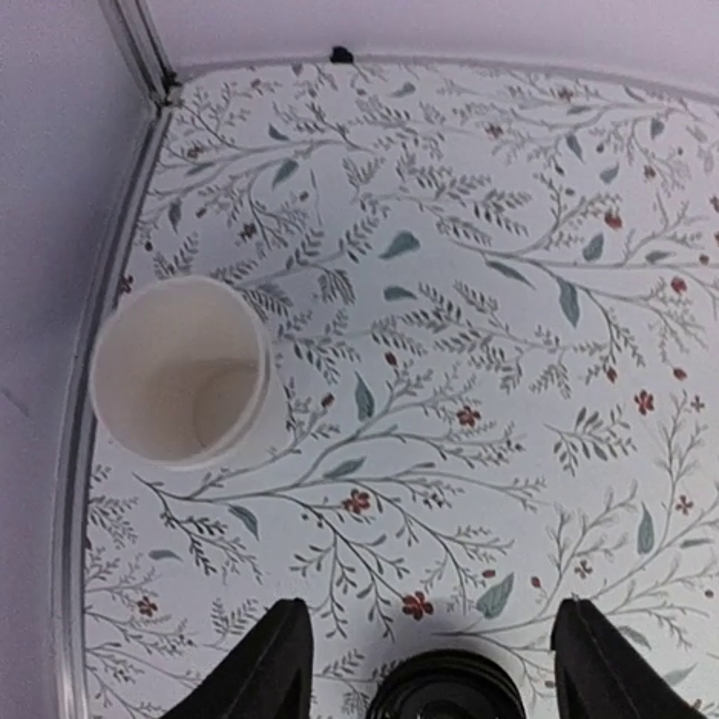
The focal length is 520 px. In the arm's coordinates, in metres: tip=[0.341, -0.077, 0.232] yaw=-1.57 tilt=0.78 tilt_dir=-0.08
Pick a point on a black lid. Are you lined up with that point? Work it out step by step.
Black lid: pixel (448, 690)
Spot straight below the gripper: (405, 561)
Error right in the picture ≈ 0.022 m
Error up in the picture ≈ -0.071 m
Picture right, in the arm's axes = (cos(yaw), sin(yaw)) = (cos(-1.57), sin(-1.57)) = (0.001, -1.000)
Picture up, in the arm's axes = (-sin(yaw), cos(yaw)) = (1.000, 0.001)
Move = error right × picture right + error up × picture up = 0.022 × (0.001, -1.000) + (-0.071) × (1.000, 0.001) = (-0.071, -0.022) m
Target = tip + move = (0.341, -0.077) + (-0.071, -0.022) = (0.270, -0.099) m
Length of the move = √((-0.071)² + (-0.022)²) = 0.074 m
Lined up (within 0.02 m)? 0.074 ≥ 0.02, so no
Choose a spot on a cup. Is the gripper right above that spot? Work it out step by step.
Cup: pixel (183, 374)
Spot straight below the gripper: (405, 561)
Error right in the picture ≈ -0.133 m
Error up in the picture ≈ 0.101 m
Picture right, in the arm's axes = (cos(yaw), sin(yaw)) = (cos(-1.57), sin(-1.57)) = (0.001, -1.000)
Picture up, in the arm's axes = (-sin(yaw), cos(yaw)) = (1.000, 0.001)
Move = error right × picture right + error up × picture up = -0.133 × (0.001, -1.000) + 0.101 × (1.000, 0.001) = (0.101, 0.133) m
Target = tip + move = (0.341, -0.077) + (0.101, 0.133) = (0.442, 0.056) m
Length of the move = √(0.101² + 0.133²) = 0.167 m
Lined up (within 0.02 m)? 0.167 ≥ 0.02, so no
